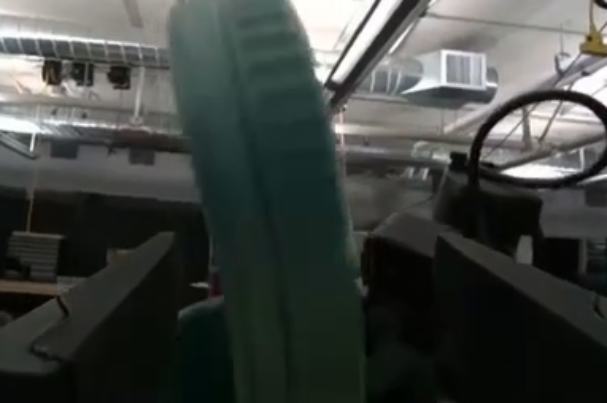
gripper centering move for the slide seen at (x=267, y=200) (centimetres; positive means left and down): (1, -2)
